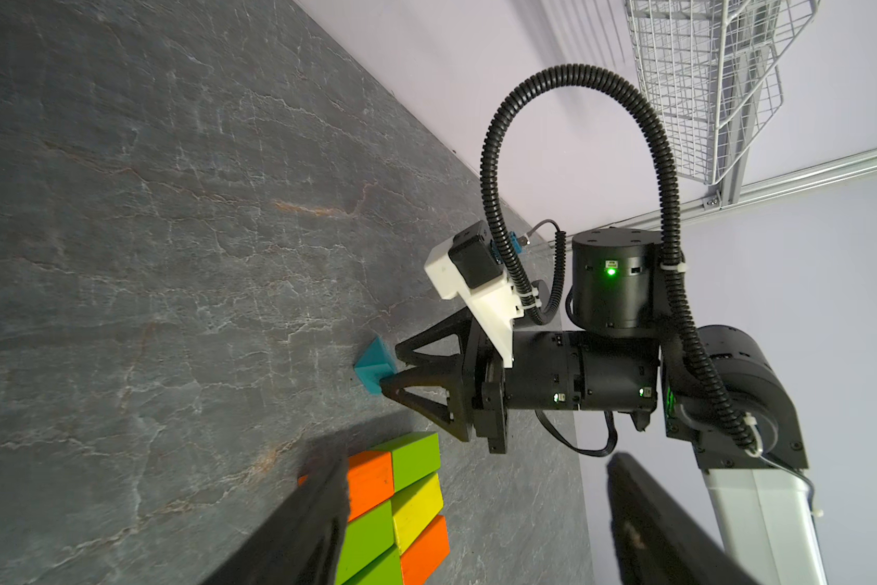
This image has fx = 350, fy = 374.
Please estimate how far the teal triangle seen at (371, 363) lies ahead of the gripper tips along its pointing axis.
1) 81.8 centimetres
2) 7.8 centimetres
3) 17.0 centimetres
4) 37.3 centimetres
3
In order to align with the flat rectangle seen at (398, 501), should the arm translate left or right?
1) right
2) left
2
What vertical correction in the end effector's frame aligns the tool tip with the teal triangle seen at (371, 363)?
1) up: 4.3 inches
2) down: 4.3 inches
2
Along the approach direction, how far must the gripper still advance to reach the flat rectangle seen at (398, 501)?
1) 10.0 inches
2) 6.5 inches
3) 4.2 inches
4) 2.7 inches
3
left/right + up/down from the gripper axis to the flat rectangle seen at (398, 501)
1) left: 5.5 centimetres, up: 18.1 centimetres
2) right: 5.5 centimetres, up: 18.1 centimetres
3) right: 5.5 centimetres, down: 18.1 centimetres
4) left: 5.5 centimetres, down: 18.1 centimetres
4
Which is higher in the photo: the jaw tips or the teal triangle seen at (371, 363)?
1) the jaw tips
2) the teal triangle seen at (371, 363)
2
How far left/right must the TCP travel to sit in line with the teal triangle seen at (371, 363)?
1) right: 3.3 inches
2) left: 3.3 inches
2
